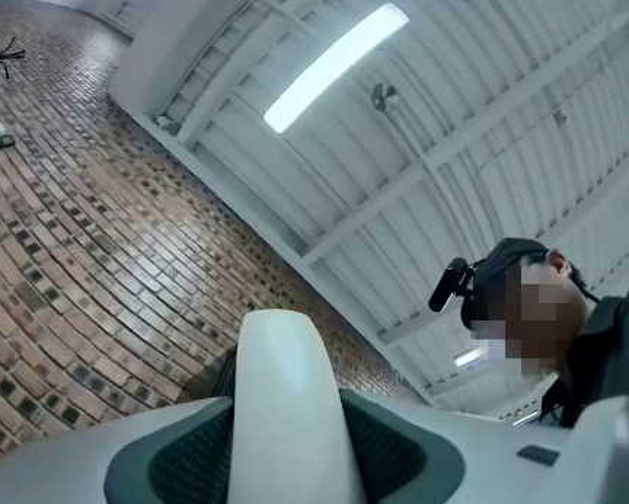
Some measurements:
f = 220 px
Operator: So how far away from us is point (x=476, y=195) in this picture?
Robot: approximately 1.911 m
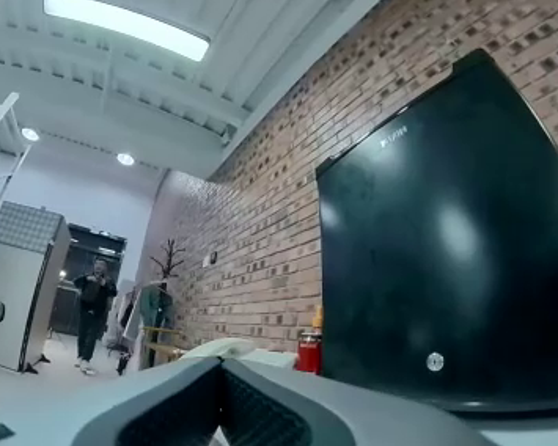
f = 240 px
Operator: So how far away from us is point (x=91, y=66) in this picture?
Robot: approximately 1.485 m
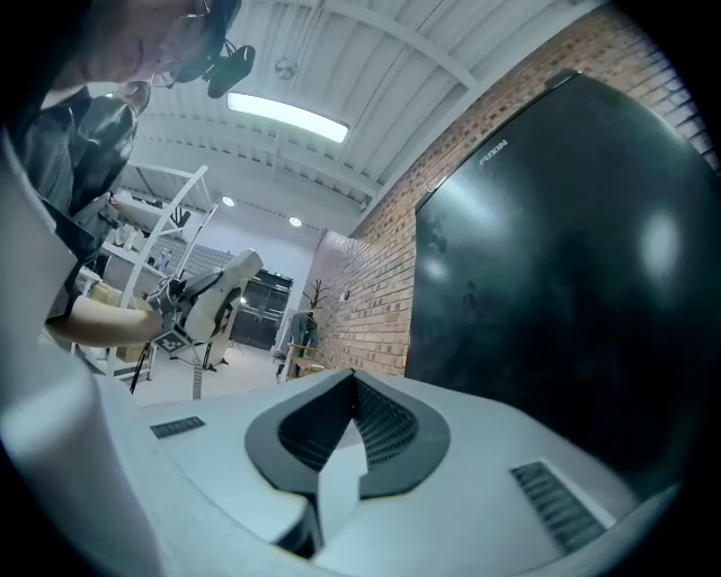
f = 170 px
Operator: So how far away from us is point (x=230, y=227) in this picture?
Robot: approximately 4.580 m
